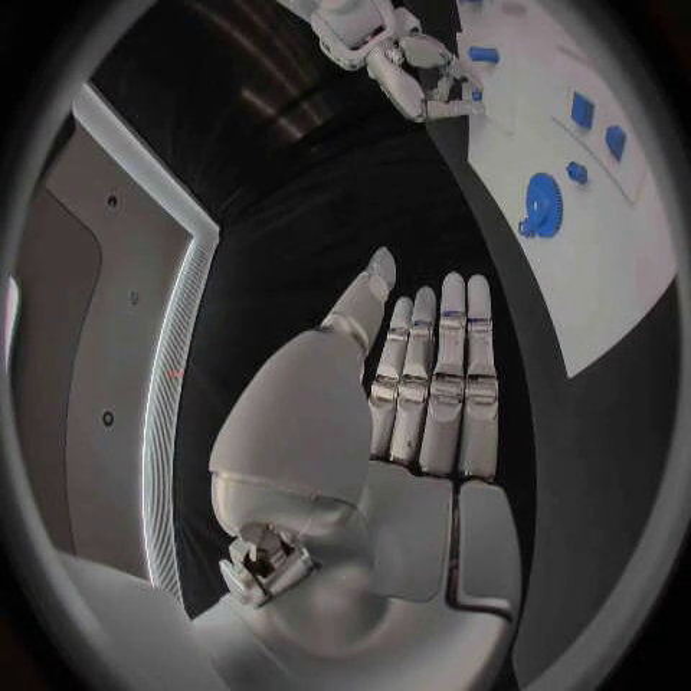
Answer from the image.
Query: I want to know how far the spot at <241, 159> is from the spot at <448, 206>. (Unit: cm) Leave out the unit.
Result: 137.1
Query: Please compare the spot at <180, 292> and the spot at <448, 206> and say which is nearer to the camera.
Result: spot at <448, 206>
Query: How far would I have to move to get from the spot at <288, 231> to the spot at <180, 292> in a straight line, in cm? Leave out the unit.
Result: 87.7
